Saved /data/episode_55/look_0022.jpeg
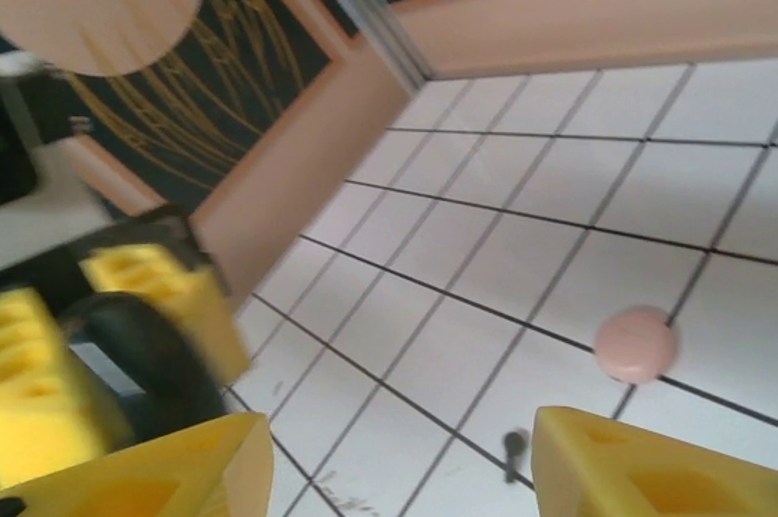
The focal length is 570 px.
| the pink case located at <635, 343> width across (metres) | 0.051 |
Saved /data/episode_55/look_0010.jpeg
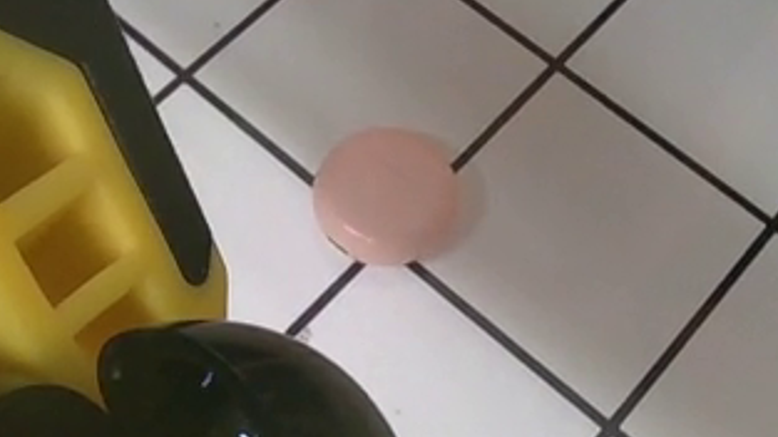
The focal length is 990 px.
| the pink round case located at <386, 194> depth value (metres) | 0.332 |
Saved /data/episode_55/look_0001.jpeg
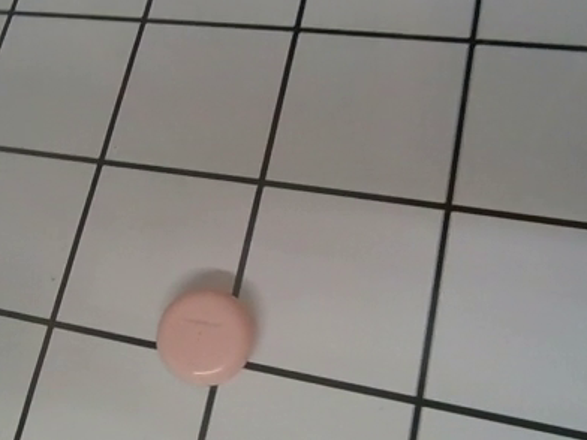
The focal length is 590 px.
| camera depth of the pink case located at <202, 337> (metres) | 0.292 |
